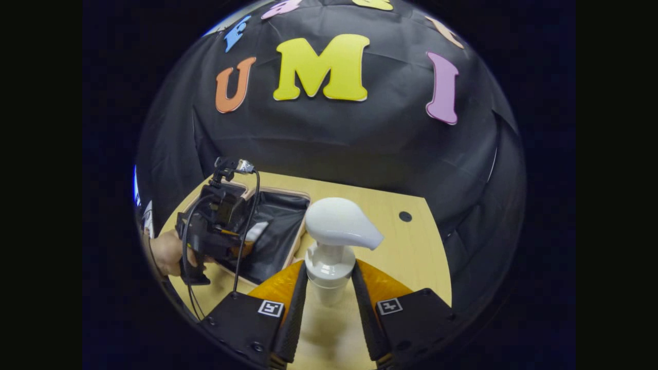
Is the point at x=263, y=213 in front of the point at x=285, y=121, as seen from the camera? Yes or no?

Yes.

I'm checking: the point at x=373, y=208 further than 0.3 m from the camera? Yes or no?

Yes.

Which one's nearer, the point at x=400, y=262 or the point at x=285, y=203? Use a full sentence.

Weighing the point at x=400, y=262 against the point at x=285, y=203 for camera distance, the nearer is the point at x=400, y=262.

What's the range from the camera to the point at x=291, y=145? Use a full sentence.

From the look of it, the point at x=291, y=145 is 0.656 m from the camera.

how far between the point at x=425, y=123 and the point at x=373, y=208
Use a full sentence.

Going straight from the point at x=425, y=123 to the point at x=373, y=208 covers 0.423 m.

